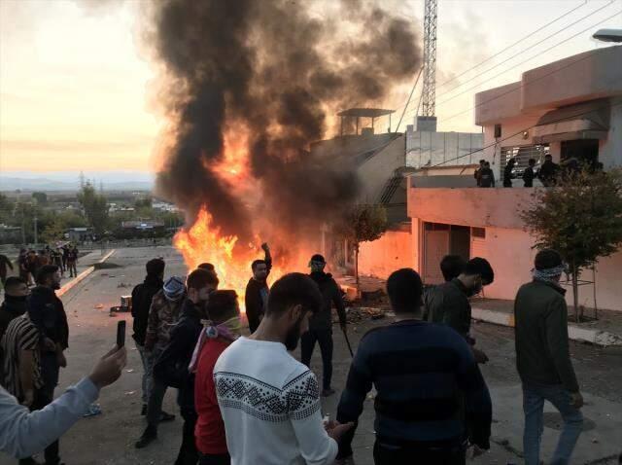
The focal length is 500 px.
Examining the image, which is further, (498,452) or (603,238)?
(603,238)

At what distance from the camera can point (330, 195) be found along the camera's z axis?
17.9 m

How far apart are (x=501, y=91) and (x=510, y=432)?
45.7ft

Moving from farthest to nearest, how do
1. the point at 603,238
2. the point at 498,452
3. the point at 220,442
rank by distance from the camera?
the point at 603,238 > the point at 498,452 > the point at 220,442

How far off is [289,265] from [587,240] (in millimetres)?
11226

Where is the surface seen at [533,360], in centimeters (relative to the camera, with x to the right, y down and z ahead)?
(165, 95, 373)

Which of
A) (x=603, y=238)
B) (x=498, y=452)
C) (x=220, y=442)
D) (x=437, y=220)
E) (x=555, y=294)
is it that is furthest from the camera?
(x=437, y=220)

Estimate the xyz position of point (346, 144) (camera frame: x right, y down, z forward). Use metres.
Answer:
(1.65, -4.09, 23.36)

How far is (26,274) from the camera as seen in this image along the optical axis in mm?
14336

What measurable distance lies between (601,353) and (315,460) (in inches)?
308

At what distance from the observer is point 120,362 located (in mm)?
2064

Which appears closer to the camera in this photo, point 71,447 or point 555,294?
point 555,294

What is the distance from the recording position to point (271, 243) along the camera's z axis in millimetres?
17875

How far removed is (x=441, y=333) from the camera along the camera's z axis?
2.49 m

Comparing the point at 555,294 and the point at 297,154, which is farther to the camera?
the point at 297,154

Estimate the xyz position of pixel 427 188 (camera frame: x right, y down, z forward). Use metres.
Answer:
(3.88, -1.48, 16.77)

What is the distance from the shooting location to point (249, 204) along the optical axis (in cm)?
1662

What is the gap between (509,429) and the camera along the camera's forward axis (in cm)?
512

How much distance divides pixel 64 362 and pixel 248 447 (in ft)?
11.3

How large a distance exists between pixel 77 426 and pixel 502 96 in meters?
15.6

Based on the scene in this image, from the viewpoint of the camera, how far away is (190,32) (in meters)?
15.6

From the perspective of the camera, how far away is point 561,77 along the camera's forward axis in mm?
13398

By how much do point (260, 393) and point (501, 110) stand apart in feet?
55.0
